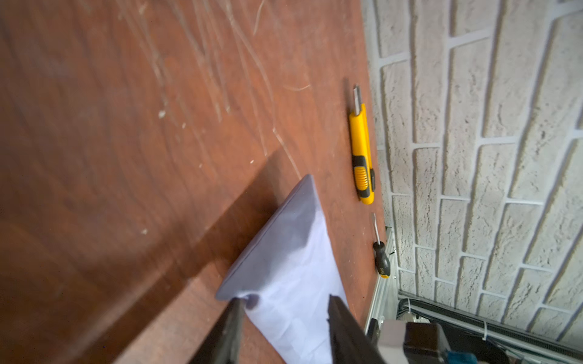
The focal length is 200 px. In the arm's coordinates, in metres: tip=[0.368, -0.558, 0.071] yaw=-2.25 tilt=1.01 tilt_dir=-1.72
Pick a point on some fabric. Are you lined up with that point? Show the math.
Fabric: pixel (284, 274)
Going straight down, the gripper lands at: (271, 296)
Offset right in the picture ≈ 0.007 m
Offset up in the picture ≈ 0.008 m
Picture right, in the arm's axes = (cos(yaw), sin(yaw)) = (cos(-2.25), sin(-2.25)) = (-0.628, -0.778)
Picture up, in the arm's axes = (-sin(yaw), cos(yaw)) = (0.778, -0.628)
Move = offset right * picture right + offset up * picture up = 0.007 * (-0.628, -0.778) + 0.008 * (0.778, -0.628) = (0.002, -0.010) m
New position = tip + move = (0.368, -0.558) + (0.002, -0.010) = (0.370, -0.568) m
Length of the move = sqrt(0.002^2 + (-0.010)^2) = 0.010 m
Lined up (within 0.02 m)? 0.010 < 0.02, so yes
